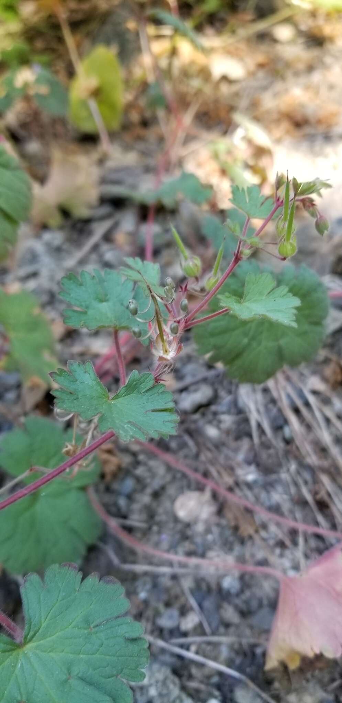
**Question:** Depth estimate for the green leaf with red edge located at (262, 334), please. (in cm)
**Answer:** I'd estimate 20.0 centimetres.

**Question:** Can you tell how far the small pebble located at (195, 506) is from the camera? (in cm)
**Answer:** That's 21.5 centimetres.

**Question:** depth from camera for the green seed pod located at (286, 200)
(in cm)
**Answer:** Approximately 15.5 centimetres.

**Question:** Which of the hairy stem located at (176, 557) and the pale yellow-green leaf located at (98, 89) is the camera farther from?
**Answer:** That's the pale yellow-green leaf.

**Question:** Of point (220, 500) and the dead brown leaf located at (66, 188), which is a longer way from the camera?
**Answer:** The dead brown leaf located at (66, 188) lies farther out.

**Question:** How far into the scene is point (46, 511), counting from the camera? (in cm)
**Answer:** Depth: 19.9 centimetres.

**Question:** From the camera, how far is point (156, 493)? (in cm)
**Answer:** Depth: 22.0 centimetres.

**Question:** Please tell me the depth of point (193, 512) as seen from the camera. (in cm)
**Answer:** About 21.4 centimetres.

